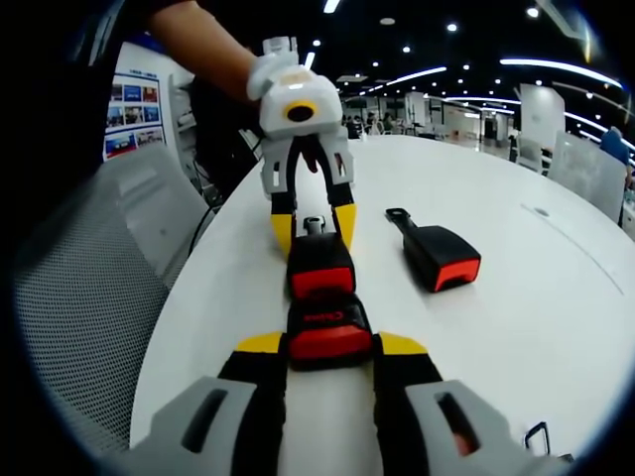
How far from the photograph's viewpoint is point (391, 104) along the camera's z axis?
4.86m

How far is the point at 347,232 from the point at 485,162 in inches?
30.07

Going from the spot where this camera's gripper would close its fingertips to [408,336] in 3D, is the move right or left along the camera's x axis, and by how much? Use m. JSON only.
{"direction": "right", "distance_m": 0.051}

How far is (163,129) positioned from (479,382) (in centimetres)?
251.1

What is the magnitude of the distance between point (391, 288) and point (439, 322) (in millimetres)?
49

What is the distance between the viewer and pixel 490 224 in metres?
0.22

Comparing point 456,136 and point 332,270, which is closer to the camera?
point 332,270

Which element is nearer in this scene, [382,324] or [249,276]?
[382,324]

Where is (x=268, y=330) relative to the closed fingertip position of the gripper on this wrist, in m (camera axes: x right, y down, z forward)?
(-0.045, 0.001, 0.013)

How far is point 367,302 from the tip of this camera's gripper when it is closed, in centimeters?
4.2

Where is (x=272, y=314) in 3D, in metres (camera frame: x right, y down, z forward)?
(-0.040, 0.055, 0.151)

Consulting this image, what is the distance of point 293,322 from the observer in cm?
11.4

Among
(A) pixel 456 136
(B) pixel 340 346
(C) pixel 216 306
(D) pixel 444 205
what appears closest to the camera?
(B) pixel 340 346

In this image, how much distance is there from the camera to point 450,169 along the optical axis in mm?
476

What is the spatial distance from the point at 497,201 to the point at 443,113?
6.28 m

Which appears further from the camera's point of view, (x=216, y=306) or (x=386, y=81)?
(x=386, y=81)

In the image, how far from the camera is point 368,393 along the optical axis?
0.09 meters

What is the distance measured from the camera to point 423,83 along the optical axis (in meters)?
4.21

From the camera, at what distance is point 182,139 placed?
1706 millimetres

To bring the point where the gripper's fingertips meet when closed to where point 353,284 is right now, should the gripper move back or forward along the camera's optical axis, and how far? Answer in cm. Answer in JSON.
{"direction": "forward", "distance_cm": 2.1}

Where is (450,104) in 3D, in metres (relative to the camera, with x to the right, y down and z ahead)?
(3.601, -3.985, 4.218)

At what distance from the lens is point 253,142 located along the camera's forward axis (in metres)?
1.01

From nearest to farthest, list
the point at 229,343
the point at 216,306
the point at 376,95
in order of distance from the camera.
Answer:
the point at 229,343, the point at 216,306, the point at 376,95

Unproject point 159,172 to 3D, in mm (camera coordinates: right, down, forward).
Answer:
(-273, -118, 251)

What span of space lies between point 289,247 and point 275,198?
5.0 cm

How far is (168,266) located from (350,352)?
0.26 m

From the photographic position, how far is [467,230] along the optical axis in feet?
0.71
